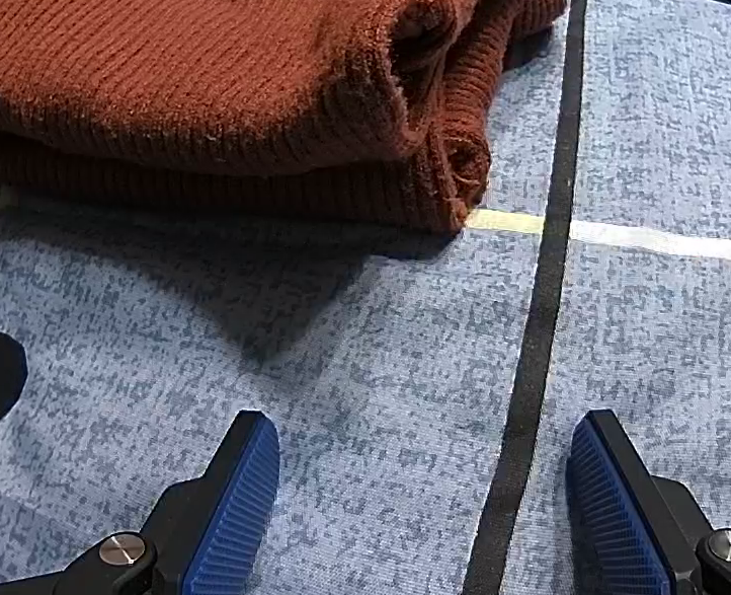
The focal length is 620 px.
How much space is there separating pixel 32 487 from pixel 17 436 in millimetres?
14

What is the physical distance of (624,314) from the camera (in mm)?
134

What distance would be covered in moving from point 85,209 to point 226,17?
0.067 meters

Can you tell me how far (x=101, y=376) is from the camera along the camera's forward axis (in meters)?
0.137

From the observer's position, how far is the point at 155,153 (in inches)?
5.29

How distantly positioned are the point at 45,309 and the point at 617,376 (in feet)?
0.460

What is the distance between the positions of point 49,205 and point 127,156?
4.8 centimetres

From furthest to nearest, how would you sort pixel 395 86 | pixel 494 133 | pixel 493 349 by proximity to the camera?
pixel 494 133 → pixel 493 349 → pixel 395 86

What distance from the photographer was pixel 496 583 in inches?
4.10

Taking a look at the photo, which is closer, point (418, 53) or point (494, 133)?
point (418, 53)

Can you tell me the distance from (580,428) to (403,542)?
4.0cm

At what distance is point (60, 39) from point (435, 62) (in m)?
0.106

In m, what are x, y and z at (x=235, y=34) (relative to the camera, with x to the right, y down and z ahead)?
(-0.035, -0.068, 0.150)

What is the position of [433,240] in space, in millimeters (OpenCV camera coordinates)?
(17, -14, 151)

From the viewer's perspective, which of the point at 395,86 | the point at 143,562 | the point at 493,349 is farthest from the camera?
the point at 493,349

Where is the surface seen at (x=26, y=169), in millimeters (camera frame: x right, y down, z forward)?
(-99, -36, 160)

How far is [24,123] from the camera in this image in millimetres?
141

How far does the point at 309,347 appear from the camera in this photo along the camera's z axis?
0.137 meters

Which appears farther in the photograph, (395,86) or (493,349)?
(493,349)

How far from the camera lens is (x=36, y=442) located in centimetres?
12.8

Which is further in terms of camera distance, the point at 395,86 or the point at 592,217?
the point at 592,217

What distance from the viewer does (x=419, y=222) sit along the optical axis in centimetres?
14.7

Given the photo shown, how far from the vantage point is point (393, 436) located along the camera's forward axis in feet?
0.406
